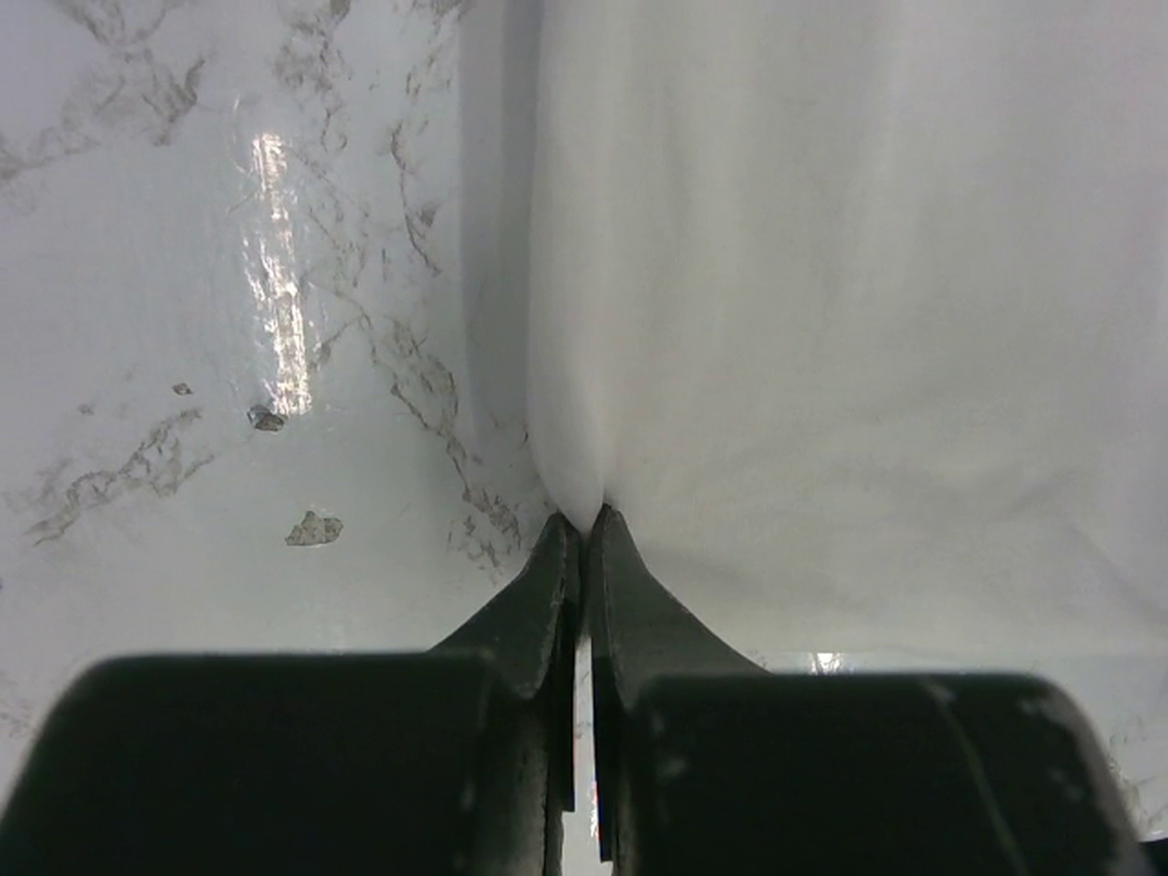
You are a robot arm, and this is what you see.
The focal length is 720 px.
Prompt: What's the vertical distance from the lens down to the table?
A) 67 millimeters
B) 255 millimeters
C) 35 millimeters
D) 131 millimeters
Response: D

